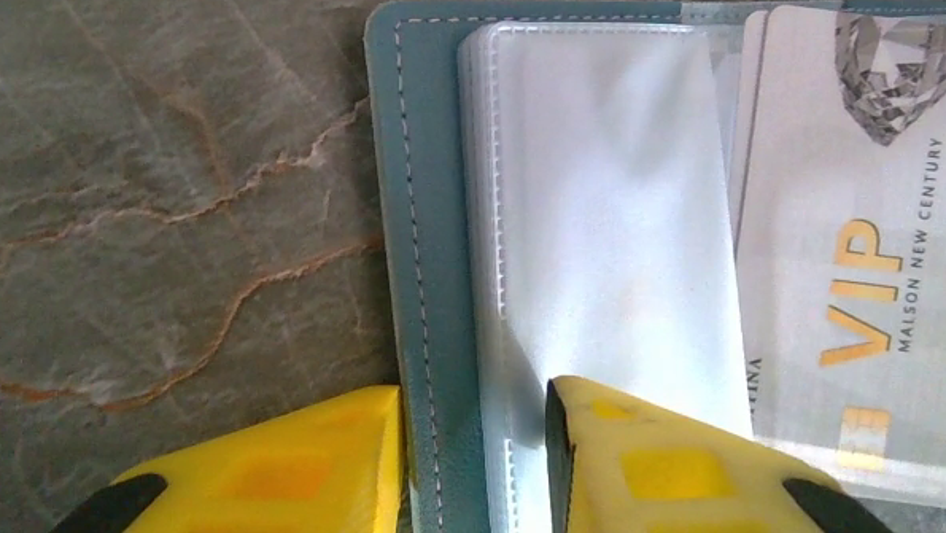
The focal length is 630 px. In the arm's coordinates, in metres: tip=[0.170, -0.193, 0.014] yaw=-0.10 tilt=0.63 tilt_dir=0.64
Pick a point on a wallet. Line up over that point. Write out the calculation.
Wallet: pixel (425, 274)
Spot straight below the gripper: (472, 412)
Error right in the image ≈ -0.006 m
Error up in the image ≈ 0.021 m
Image right, in the arm's axes = (cos(yaw), sin(yaw)) = (cos(-0.10), sin(-0.10)) = (0.995, -0.100)
Image up, in the arm's axes = (-sin(yaw), cos(yaw)) = (0.100, 0.995)
Move = error right × image right + error up × image up = -0.006 × (0.995, -0.100) + 0.021 × (0.100, 0.995) = (-0.004, 0.021) m
New position = tip + move = (0.170, -0.193) + (-0.004, 0.021) = (0.166, -0.172) m
Length of the move = √((-0.004)² + 0.021²) = 0.021 m
Lined up already (within 0.02 m)? 0.021 ≥ 0.02, so no
